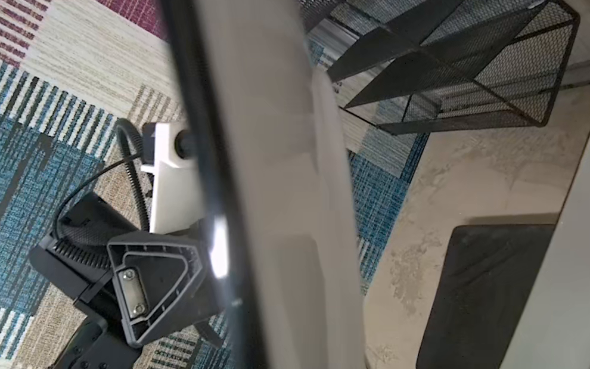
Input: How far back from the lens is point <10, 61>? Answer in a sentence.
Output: The depth is 25.8 in.
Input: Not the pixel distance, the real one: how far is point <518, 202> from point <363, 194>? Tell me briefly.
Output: Approximately 13.8 in.
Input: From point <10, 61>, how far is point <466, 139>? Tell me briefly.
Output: 28.2 in or so.
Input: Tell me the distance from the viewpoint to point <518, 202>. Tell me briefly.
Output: 19.4 in, roughly.
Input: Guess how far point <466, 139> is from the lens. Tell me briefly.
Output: About 25.7 in.
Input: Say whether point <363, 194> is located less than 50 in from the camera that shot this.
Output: Yep
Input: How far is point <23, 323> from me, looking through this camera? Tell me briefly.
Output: 26.6 in, roughly.
